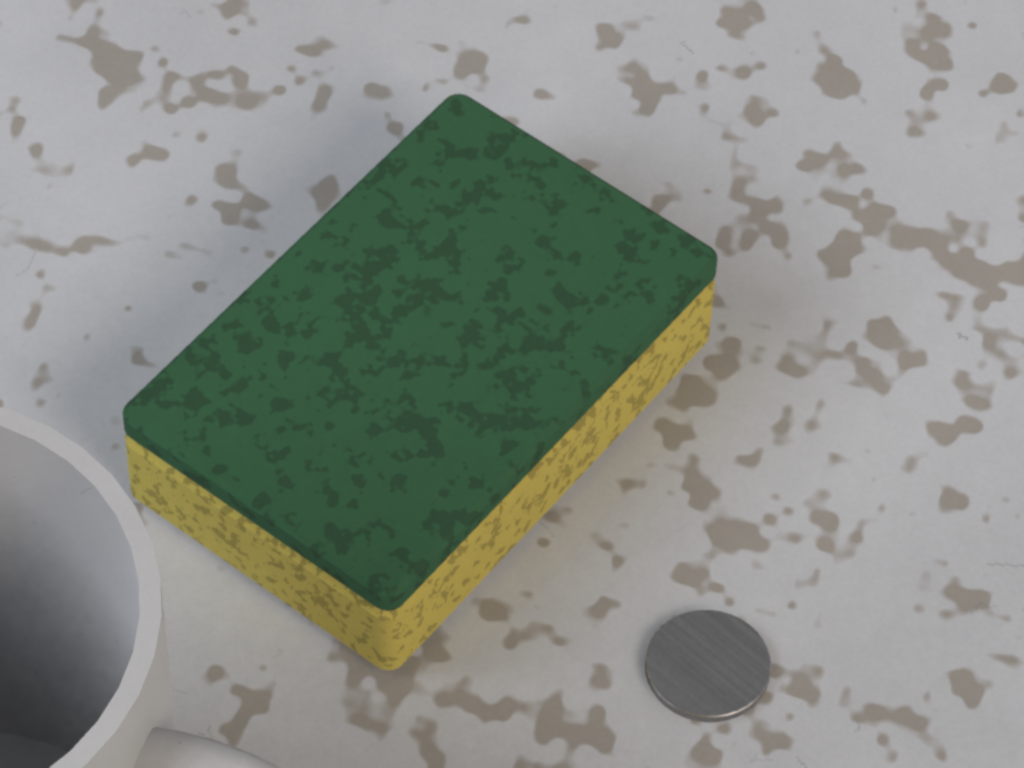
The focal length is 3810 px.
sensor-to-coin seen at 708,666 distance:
62.8 centimetres
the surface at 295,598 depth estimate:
63.0 centimetres
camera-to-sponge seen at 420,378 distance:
63.2 centimetres
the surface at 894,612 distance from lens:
63.7 centimetres
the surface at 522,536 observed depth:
64.2 centimetres
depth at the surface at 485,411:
62.8 centimetres
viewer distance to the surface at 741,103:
70.1 centimetres
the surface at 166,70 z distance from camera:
70.2 centimetres
